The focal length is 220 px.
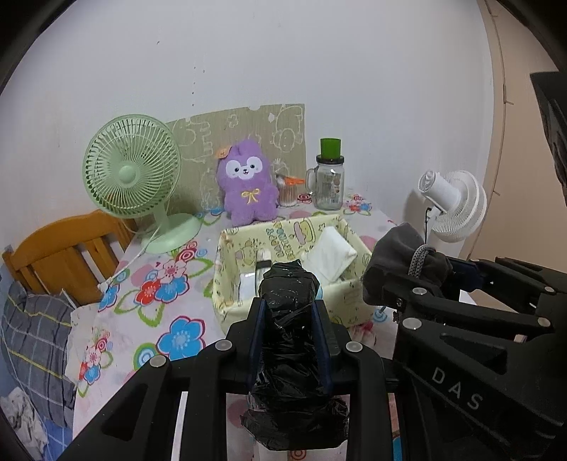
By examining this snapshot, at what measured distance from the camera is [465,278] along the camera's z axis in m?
0.10

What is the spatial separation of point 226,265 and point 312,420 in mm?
236

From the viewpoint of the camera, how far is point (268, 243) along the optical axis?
0.34 metres

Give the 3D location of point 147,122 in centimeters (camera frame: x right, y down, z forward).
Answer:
(-24.7, -22.4, 28.2)

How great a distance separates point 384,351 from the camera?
0.24 m

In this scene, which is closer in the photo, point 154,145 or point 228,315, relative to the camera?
point 228,315

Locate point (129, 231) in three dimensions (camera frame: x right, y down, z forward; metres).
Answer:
(-0.472, -0.049, 0.532)

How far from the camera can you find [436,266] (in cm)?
10.2

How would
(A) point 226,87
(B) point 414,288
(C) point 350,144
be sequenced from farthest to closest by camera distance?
(C) point 350,144 → (A) point 226,87 → (B) point 414,288

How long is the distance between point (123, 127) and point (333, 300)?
0.43 meters

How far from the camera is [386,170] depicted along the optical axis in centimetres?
68.6

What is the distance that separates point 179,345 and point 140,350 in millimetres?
71

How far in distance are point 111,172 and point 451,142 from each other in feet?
3.80

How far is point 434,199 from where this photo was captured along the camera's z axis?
0.61 meters

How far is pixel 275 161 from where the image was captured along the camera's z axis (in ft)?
1.93

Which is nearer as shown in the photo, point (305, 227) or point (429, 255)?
point (429, 255)

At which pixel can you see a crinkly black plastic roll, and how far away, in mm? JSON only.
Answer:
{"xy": [291, 340], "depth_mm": 103}

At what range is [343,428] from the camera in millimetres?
78
